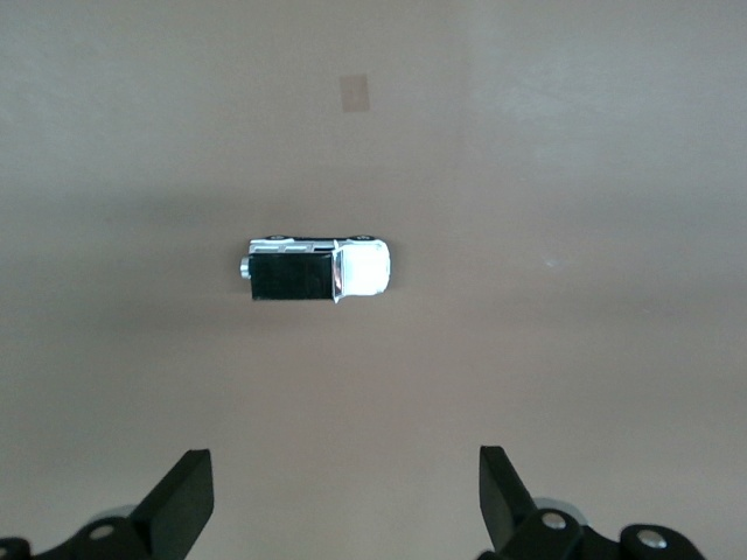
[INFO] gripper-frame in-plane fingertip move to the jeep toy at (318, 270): left: 4.1 centimeters / up: 5.5 centimeters
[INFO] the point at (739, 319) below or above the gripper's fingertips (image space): above
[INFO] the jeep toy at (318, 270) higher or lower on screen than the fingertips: higher
